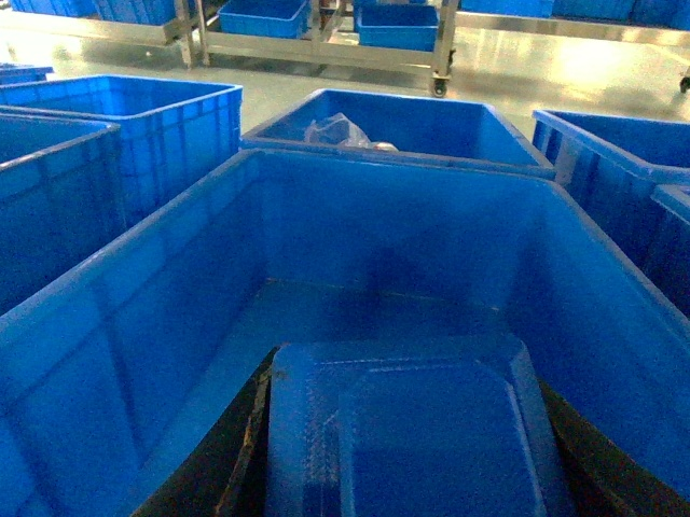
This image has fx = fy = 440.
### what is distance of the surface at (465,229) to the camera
46.6 cm

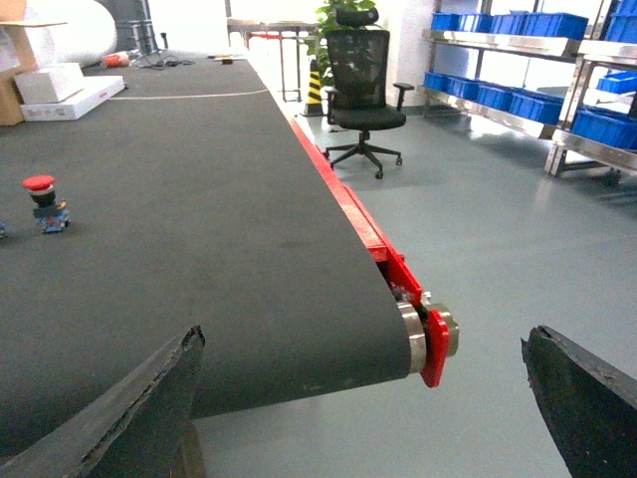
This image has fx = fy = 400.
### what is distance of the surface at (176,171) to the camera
83.4 cm

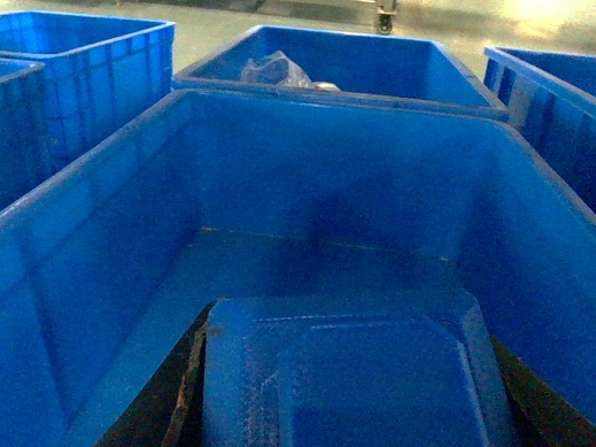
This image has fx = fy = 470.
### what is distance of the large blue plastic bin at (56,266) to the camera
26.1 cm

